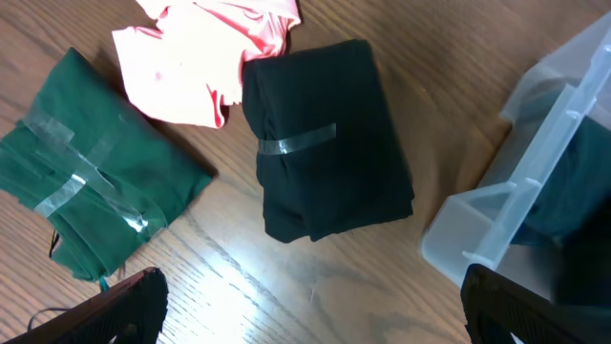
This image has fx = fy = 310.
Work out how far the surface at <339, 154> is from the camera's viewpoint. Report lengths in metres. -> It's roughly 0.275 metres from the lens.
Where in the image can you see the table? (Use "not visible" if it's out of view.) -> <239, 286>
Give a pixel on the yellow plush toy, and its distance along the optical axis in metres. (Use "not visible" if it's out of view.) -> not visible
